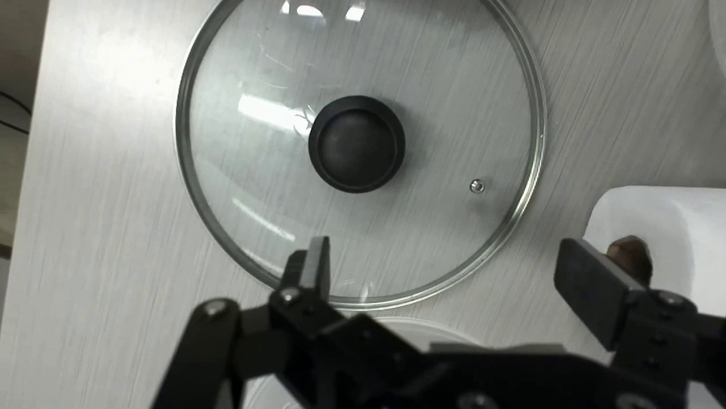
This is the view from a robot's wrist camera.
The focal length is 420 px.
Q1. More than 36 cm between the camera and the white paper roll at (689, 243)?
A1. No

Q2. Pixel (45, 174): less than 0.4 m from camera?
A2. Yes

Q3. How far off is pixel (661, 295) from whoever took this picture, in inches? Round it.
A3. 5 in

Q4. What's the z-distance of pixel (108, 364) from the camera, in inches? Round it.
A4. 13 in

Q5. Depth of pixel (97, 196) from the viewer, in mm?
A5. 302 mm

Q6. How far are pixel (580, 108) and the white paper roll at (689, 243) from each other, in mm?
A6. 115 mm

